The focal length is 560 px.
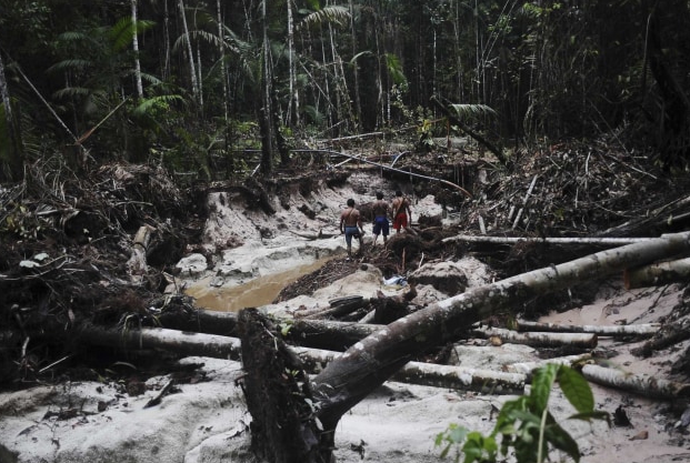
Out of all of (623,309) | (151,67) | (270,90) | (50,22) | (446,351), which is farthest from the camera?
(151,67)

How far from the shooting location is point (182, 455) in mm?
4168

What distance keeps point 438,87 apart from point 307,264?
18.5m

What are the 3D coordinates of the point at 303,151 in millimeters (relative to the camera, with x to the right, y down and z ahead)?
(-1308, -2567, 18141)

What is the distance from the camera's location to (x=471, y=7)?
28.6 meters

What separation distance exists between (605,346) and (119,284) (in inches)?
195

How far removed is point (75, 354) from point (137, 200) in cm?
685

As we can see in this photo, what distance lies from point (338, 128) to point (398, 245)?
58.0ft

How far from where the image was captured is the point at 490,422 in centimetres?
387

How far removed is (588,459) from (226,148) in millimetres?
15338

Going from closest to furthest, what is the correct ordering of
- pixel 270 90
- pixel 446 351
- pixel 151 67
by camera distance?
pixel 446 351, pixel 270 90, pixel 151 67

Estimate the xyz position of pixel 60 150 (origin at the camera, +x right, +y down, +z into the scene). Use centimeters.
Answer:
(-539, -154, 1094)

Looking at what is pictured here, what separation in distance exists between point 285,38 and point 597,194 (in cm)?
2381

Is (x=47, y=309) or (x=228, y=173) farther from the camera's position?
(x=228, y=173)

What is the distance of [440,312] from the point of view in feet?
10.9

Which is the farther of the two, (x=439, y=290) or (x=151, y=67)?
(x=151, y=67)

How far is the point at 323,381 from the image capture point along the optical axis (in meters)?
3.18

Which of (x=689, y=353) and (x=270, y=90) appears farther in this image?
(x=270, y=90)

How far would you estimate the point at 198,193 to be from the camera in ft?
48.6

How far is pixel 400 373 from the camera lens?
14.8ft

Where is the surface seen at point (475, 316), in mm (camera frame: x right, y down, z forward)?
(798, 525, 3383)

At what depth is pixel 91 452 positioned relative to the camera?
4172 millimetres

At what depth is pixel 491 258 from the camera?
8.59 metres
